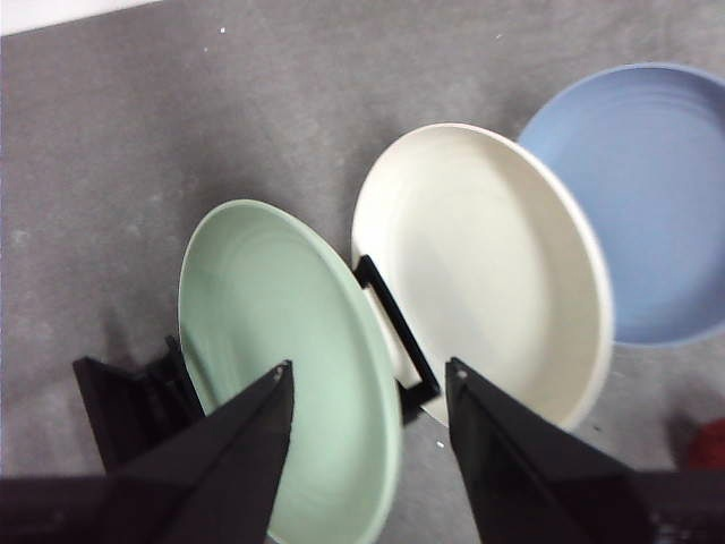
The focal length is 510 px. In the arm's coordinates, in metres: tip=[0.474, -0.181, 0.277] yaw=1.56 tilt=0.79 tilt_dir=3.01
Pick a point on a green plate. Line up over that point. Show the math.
Green plate: pixel (267, 295)
Where the gripper would land: (336, 445)
Gap right in the picture ≈ -0.043 m
Gap up in the picture ≈ 0.087 m
Picture right, in the arm's axes = (cos(yaw), sin(yaw)) = (cos(1.56), sin(1.56)) = (0.011, 1.000)
Picture up, in the arm's axes = (-sin(yaw), cos(yaw)) = (-1.000, 0.011)
Move = gap right × picture right + gap up × picture up = -0.043 × (0.011, 1.000) + 0.087 × (-1.000, 0.011) = (-0.087, -0.042) m
Target = tip + move = (0.474, -0.181) + (-0.087, -0.042) = (0.387, -0.223) m
Distance to move = √((-0.087)² + (-0.042)²) = 0.097 m
Lined up already (within 0.02 m)? 0.097 ≥ 0.02, so no
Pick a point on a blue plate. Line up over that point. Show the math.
Blue plate: pixel (632, 136)
Where the gripper would land: (336, 445)
Gap right in the picture ≈ 0.214 m
Gap up in the picture ≈ 0.219 m
Picture right, in the arm's axes = (cos(yaw), sin(yaw)) = (cos(1.56), sin(1.56)) = (0.011, 1.000)
Picture up, in the arm's axes = (-sin(yaw), cos(yaw)) = (-1.000, 0.011)
Move = gap right × picture right + gap up × picture up = 0.214 × (0.011, 1.000) + 0.219 × (-1.000, 0.011) = (-0.217, 0.216) m
Target = tip + move = (0.474, -0.181) + (-0.217, 0.216) = (0.257, 0.035) m
Distance to move = √((-0.217)² + 0.216²) = 0.306 m
Lined up already (within 0.02 m)? 0.306 ≥ 0.02, so no
